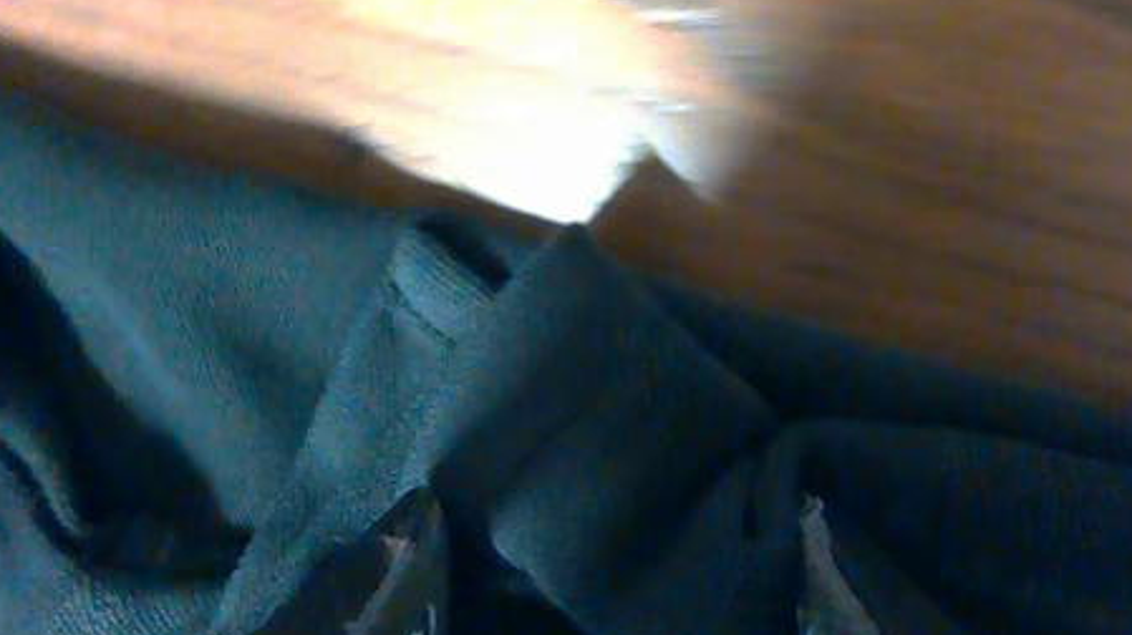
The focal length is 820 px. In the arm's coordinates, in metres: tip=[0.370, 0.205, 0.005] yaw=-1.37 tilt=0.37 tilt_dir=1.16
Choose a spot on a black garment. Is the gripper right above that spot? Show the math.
Black garment: pixel (167, 366)
Spot straight below the gripper: (608, 553)
Offset right in the picture ~ -0.073 m
Offset up in the picture ~ 0.011 m
Picture right, in the arm's axes = (cos(yaw), sin(yaw)) = (cos(-1.37), sin(-1.37)) = (0.199, -0.980)
Picture up, in the arm's axes = (-sin(yaw), cos(yaw)) = (0.980, 0.199)
Move = offset right * picture right + offset up * picture up = -0.073 * (0.199, -0.980) + 0.011 * (0.980, 0.199) = (-0.004, 0.074) m
New position = tip + move = (0.370, 0.205) + (-0.004, 0.074) = (0.366, 0.279) m
Distance to move = sqrt((-0.004)**2 + 0.074**2) = 0.074 m
Lined up (within 0.02 m)? 0.074 >= 0.02, so no
